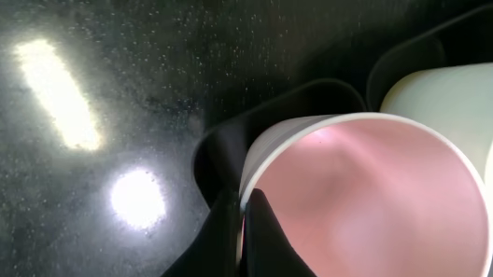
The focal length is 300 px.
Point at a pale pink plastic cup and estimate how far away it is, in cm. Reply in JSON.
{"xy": [369, 184], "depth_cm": 13.2}
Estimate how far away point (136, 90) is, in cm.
16.7
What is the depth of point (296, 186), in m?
0.153
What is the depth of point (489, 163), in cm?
10.5
